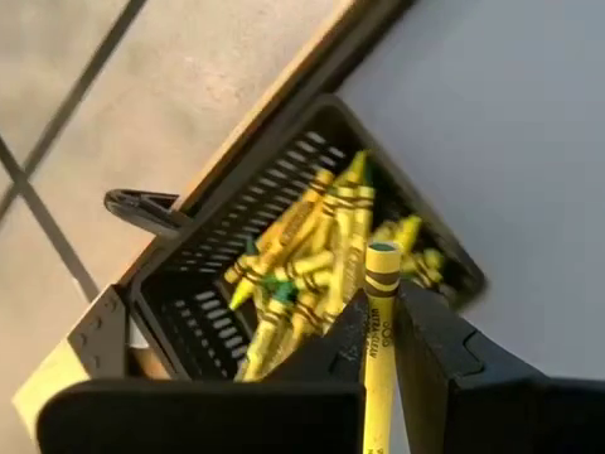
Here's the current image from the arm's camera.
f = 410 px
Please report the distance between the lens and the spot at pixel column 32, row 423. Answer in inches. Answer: 13.6
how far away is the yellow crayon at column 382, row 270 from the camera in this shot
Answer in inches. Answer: 3.8
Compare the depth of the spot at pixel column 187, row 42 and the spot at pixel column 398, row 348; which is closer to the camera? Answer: spot at pixel column 398, row 348
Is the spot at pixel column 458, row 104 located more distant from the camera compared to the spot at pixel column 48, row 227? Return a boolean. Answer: false
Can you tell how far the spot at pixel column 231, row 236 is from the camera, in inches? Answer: 9.6
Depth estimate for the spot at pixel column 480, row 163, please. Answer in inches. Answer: 8.0
